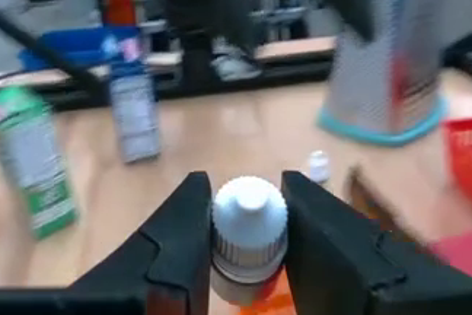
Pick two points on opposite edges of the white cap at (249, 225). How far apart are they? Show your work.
Physical span: about 2.0 cm
Opposite edges: (249, 177), (249, 283)
Apparent span = 283 - 177 = 106 px
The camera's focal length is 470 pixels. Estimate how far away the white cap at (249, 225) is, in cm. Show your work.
Distance from the camera = focal length * physical span / apparent span = 470 * 2.0 / 106 = 8.9 cm
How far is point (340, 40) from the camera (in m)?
0.513
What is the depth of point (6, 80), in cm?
76.6
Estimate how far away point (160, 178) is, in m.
0.491
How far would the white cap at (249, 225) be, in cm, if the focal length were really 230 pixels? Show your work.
Distance from the camera = focal length * physical span / apparent span = 230 * 2.0 / 106 = 4.3 cm
